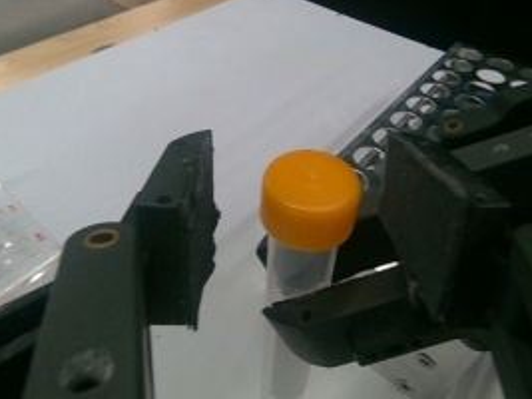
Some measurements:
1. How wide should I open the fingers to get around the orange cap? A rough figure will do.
Approximately 20 millimeters.
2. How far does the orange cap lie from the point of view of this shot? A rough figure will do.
Approximately 87 millimeters.
